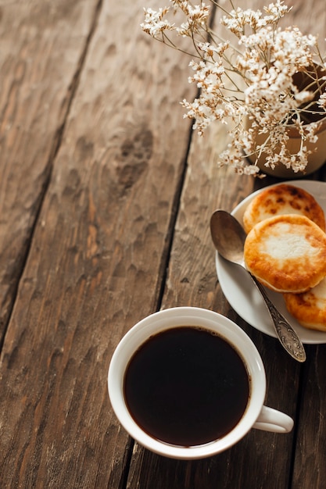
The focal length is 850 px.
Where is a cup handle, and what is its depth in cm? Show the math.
Pixel: (274, 421)
Edges: (257, 418), (292, 425)
Size in pixels = √((292 - 257)² + (425 - 418)²) = 36 px
Real size ≈ 2.3 cm
Distance = focal length · real size / size in pixels = 850 · 2.3 / 36 = 54.3 cm
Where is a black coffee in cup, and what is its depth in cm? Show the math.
Pixel: (186, 387)
Edges: (125, 380), (248, 391)
Size in pixels = √((248 - 125)² + (391 - 380)²) = 123 px
Real size ≈ 8.3 cm
Distance = focal length · real size / size in pixels = 850 · 8.3 / 123 = 57.4 cm
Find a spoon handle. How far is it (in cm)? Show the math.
Pixel: (283, 327)
Edges: (250, 273), (302, 361)
Size in pixels = √((302 - 250)² + (361 - 273)²) = 102 px
Real size ≈ 6.9 cm
Distance = focal length · real size / size in pixels = 850 · 6.9 / 102 = 57.5 cm
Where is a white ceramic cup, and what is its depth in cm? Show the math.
Pixel: (233, 338)
Edges: (119, 344), (292, 426)
Size in pixels = √((292 - 119)² + (426 - 344)²) = 191 px
Real size ≈ 12.6 cm
Distance = focal length · real size / size in pixels = 850 · 12.6 / 191 = 56.1 cm
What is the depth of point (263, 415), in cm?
54.6
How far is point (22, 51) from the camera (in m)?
0.760
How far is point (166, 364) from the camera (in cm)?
57.6
